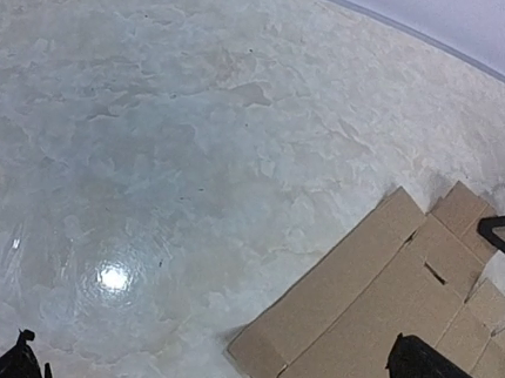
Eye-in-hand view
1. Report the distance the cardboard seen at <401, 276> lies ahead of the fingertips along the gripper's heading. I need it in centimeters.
21.3
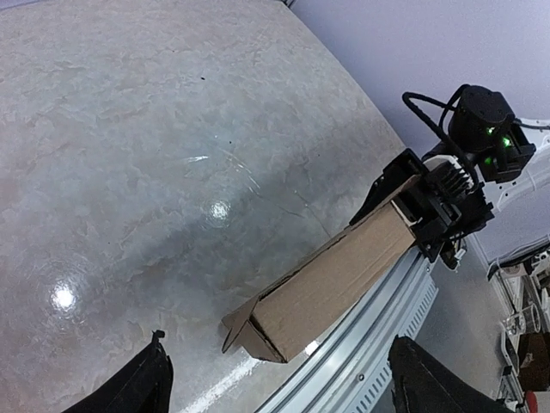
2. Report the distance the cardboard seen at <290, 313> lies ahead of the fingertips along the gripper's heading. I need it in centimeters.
9.4
